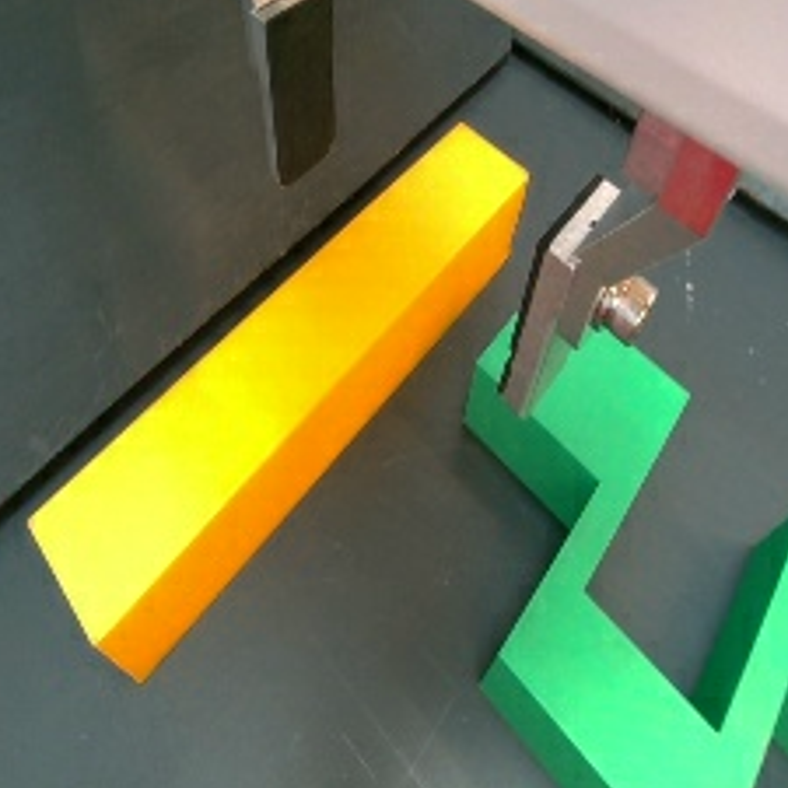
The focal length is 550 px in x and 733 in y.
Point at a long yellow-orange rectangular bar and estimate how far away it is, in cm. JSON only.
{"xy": [159, 523], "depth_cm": 15.6}
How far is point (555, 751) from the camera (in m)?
0.15
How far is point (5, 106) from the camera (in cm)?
18.1
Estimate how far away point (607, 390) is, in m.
0.19
